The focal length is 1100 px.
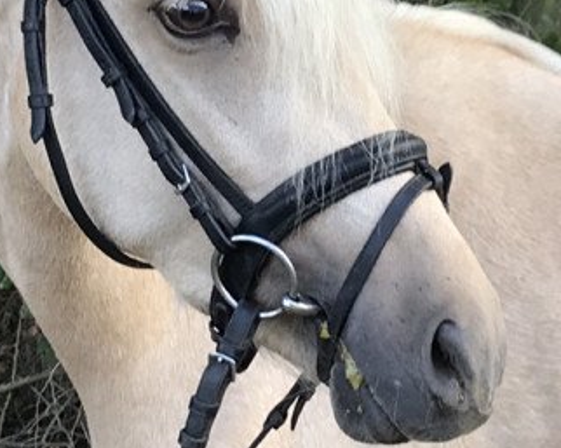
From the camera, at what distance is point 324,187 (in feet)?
4.70

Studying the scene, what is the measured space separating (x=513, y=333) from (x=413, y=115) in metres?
0.42

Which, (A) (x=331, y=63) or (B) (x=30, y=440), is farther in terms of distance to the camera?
(B) (x=30, y=440)

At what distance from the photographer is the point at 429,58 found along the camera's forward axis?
6.70 feet

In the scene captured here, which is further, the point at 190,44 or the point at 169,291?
the point at 169,291

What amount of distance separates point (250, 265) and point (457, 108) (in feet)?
2.23

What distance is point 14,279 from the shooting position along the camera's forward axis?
203 centimetres

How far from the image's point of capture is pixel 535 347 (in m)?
1.90

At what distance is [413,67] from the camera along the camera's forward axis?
2017mm

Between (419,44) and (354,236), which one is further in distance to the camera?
(419,44)

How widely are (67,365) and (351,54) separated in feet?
2.90

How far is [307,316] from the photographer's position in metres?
1.50

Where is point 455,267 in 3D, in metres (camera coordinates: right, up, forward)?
(0.23, -0.06, 1.44)

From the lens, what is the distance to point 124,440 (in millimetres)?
1988

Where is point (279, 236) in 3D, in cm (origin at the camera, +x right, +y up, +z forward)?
(0, -2, 146)

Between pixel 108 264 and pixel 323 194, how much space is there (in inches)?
24.9

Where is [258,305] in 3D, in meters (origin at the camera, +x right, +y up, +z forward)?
(-0.03, -0.11, 1.52)

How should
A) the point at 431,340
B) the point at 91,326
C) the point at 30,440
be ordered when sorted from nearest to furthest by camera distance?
the point at 431,340 → the point at 91,326 → the point at 30,440

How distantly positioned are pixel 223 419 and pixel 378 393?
56 cm

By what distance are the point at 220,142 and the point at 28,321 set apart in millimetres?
3028

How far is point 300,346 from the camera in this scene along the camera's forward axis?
1.54m

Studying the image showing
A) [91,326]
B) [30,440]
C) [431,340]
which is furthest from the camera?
[30,440]

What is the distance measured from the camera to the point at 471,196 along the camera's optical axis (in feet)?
6.39
